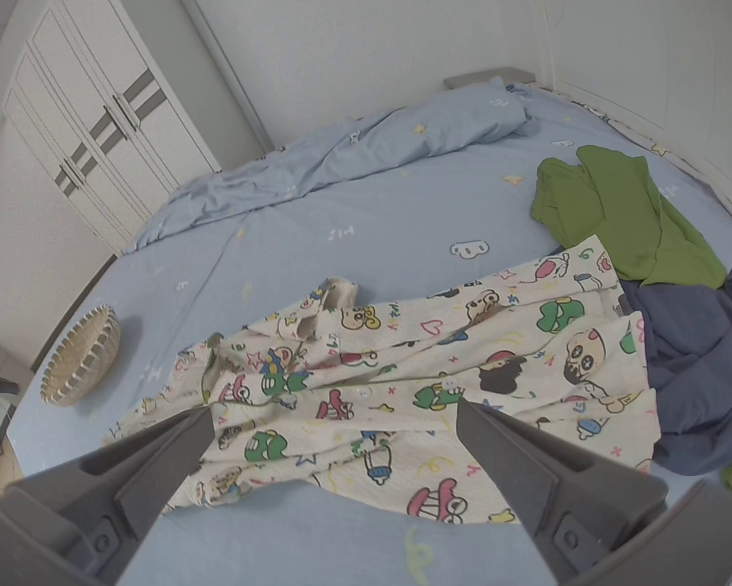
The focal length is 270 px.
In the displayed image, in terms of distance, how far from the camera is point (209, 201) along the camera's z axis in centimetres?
77.9

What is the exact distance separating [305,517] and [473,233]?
40.7 centimetres

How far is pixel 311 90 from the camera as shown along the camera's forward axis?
129.0 centimetres

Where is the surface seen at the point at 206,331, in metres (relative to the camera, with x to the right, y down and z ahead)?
(-0.272, 0.070, 0.409)

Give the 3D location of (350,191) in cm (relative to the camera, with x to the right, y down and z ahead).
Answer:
(-3.1, -23.1, 58.7)

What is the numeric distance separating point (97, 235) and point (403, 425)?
8.736ft

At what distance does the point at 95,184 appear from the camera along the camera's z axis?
3.855 ft

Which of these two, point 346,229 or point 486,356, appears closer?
point 486,356

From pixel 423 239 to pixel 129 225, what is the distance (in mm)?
2137

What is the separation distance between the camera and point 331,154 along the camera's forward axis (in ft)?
2.133

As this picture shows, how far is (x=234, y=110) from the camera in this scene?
1283 mm

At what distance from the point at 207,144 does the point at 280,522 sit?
1484mm

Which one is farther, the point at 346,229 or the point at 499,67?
the point at 499,67

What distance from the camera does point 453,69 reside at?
116.0 centimetres

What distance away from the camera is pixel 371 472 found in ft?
0.697

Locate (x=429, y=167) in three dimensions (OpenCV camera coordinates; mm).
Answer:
(146, -275, 556)

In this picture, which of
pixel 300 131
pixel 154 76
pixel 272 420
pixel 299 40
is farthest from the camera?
pixel 300 131

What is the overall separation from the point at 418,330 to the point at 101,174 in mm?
2100

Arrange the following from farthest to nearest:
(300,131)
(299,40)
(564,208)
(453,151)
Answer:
1. (300,131)
2. (299,40)
3. (453,151)
4. (564,208)

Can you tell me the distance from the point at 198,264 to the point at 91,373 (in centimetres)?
35.8

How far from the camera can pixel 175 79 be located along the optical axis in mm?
846

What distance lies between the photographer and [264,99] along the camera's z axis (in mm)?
1321

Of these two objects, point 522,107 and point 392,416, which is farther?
point 522,107
